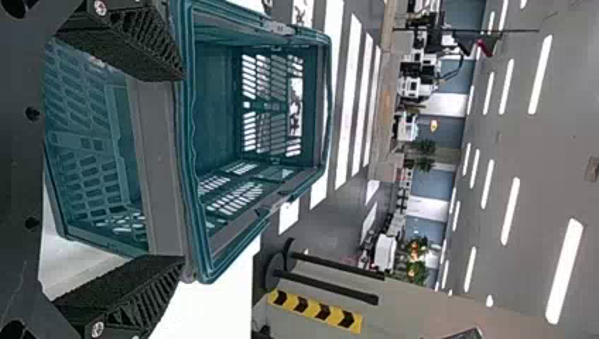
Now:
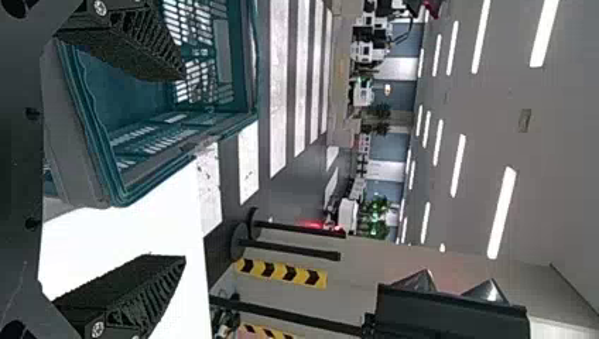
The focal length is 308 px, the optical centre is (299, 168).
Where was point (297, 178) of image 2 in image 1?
[336, 211]
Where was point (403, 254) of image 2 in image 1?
[445, 305]
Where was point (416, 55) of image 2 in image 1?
[465, 92]
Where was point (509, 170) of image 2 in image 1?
[574, 223]
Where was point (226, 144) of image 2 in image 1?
hidden
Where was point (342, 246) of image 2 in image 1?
[380, 289]
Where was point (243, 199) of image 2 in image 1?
[282, 229]
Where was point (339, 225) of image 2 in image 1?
[375, 262]
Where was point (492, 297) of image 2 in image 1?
out of view
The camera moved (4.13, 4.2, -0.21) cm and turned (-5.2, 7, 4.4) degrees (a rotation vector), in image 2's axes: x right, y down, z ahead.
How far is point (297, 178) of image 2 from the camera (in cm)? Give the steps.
Same point in image 1: (336, 211)
Lens distortion: small
Without the rotation = (336, 211) rotated by (5.2, -7, -4.4) degrees = (300, 181)
Parallax in x = 300 - 297 = 3 px, too small to triangulate
Estimated depth ≈ 444.1 cm
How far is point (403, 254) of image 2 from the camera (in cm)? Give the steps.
Same point in image 1: (445, 305)
Lens distortion: small
Without the rotation = (445, 305) rotated by (5.2, -7, -4.4) degrees = (405, 258)
Parallax in y = 258 - 254 = 4 px, too small to triangulate
Estimated depth ≈ 284.2 cm
